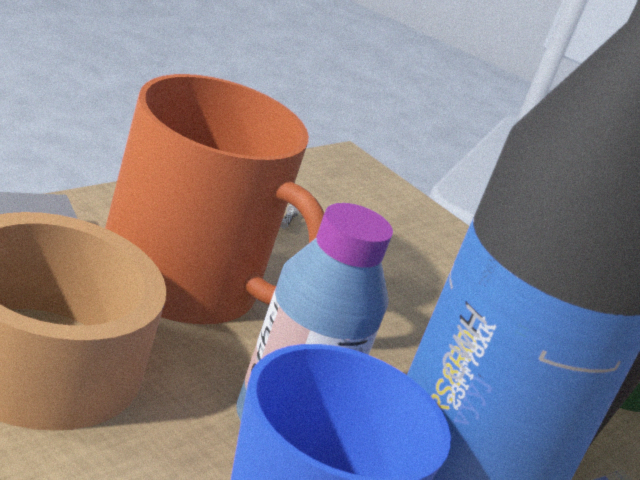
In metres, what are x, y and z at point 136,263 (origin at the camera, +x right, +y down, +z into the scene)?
(-0.082, 0.011, 0.552)

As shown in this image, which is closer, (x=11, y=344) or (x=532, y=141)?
(x=532, y=141)

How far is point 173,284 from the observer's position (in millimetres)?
597

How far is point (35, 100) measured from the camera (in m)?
2.478

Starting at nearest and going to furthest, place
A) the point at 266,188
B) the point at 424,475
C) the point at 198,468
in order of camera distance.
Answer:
the point at 424,475 → the point at 198,468 → the point at 266,188

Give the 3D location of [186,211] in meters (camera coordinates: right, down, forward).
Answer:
(-0.063, -0.013, 0.577)

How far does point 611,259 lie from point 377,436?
118 millimetres

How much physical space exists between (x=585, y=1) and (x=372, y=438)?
1.428m

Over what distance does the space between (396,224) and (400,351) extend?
140 mm

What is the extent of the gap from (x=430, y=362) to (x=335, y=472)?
7.8 cm

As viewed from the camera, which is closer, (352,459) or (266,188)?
(352,459)

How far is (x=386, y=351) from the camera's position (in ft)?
2.105

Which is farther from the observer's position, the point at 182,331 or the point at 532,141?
the point at 182,331

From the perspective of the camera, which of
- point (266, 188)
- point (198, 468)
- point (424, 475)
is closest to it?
point (424, 475)

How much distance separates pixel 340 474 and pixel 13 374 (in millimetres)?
162

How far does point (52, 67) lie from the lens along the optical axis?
2.633 m

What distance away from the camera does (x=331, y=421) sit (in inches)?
18.74

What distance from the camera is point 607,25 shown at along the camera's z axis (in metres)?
1.790

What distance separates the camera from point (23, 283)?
0.571 m

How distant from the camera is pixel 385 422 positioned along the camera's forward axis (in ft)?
1.536

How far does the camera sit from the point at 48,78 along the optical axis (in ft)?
8.469

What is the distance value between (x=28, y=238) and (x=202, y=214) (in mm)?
80

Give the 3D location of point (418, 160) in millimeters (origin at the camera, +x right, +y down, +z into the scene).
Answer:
(224, -181, 2795)
